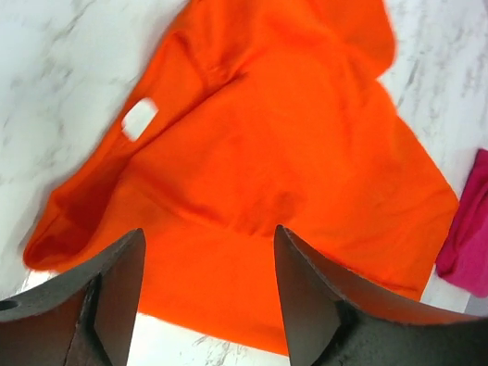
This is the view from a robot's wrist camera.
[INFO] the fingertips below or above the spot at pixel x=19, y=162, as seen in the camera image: Below.
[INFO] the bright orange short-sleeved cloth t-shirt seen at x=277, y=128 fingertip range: 20.7 centimetres.
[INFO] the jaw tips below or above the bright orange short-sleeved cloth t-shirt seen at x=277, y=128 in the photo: Below.
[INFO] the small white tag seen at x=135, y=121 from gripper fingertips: 13.2 centimetres.
